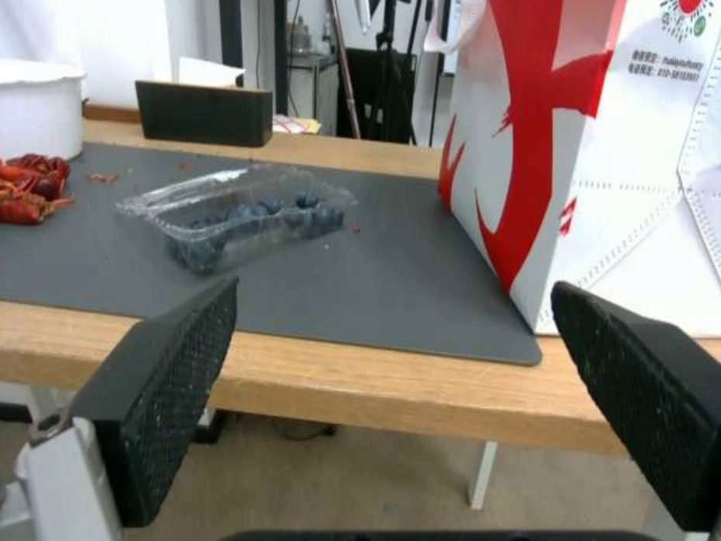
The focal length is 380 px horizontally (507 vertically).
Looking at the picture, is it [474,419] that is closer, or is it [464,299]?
[474,419]

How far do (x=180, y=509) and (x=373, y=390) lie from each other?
101.6 cm

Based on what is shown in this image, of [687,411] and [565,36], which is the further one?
[565,36]

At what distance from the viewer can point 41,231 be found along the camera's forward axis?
0.384 metres

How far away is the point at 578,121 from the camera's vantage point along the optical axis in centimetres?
25.3

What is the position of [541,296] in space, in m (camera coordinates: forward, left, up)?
(0.291, -0.141, -0.015)

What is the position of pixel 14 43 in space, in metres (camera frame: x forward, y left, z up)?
(0.812, 0.747, 0.367)

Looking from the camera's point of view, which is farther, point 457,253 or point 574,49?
point 457,253

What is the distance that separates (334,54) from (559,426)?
100.74 inches

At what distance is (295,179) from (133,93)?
56.6 cm

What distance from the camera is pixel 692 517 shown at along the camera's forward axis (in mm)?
71

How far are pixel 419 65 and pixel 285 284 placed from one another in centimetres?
257.9

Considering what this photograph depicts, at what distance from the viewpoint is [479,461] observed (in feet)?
3.472

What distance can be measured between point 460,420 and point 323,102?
6.650 ft

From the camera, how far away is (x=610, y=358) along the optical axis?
8.9 centimetres

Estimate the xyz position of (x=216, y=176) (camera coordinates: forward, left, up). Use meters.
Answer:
(0.458, 0.175, 0.085)

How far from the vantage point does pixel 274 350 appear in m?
0.269

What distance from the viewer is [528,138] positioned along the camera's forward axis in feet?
0.993

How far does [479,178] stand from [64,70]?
651mm

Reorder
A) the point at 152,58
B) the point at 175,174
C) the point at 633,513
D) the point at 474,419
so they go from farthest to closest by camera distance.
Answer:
the point at 633,513 > the point at 152,58 > the point at 175,174 > the point at 474,419

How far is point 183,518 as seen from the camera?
1001 mm

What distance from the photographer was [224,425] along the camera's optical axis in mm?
1237

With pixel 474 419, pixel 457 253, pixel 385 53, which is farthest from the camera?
pixel 385 53
